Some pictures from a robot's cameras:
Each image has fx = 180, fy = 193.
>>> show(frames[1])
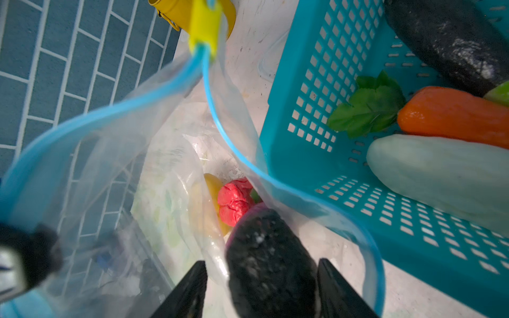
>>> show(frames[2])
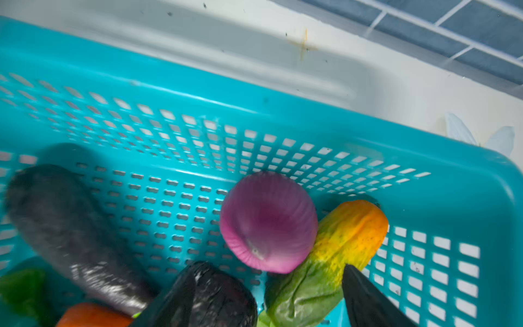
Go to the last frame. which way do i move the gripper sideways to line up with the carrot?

left

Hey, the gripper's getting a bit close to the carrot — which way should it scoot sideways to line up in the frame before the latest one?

right

